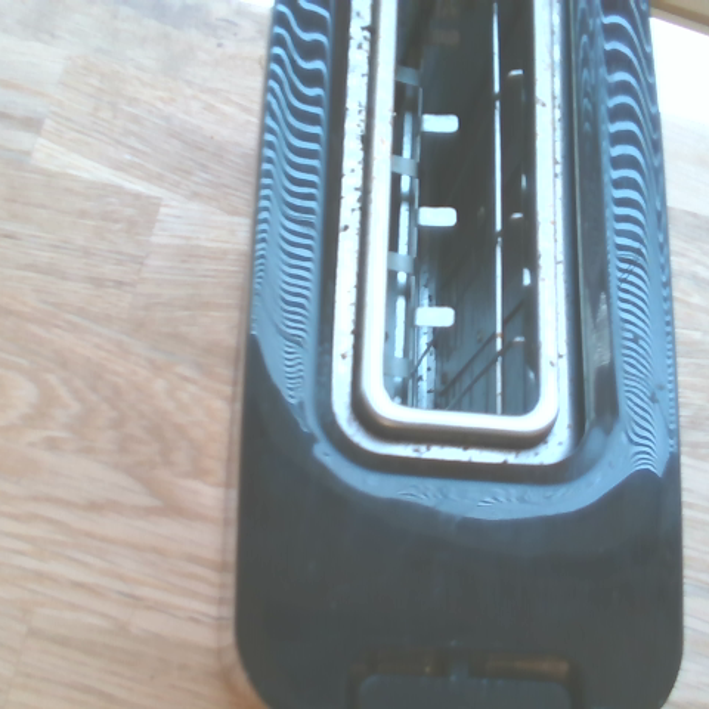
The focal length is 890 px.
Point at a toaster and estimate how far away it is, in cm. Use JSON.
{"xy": [452, 560], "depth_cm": 15.2}
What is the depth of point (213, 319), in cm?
32.7
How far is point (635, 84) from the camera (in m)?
0.18
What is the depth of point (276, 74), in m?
0.18
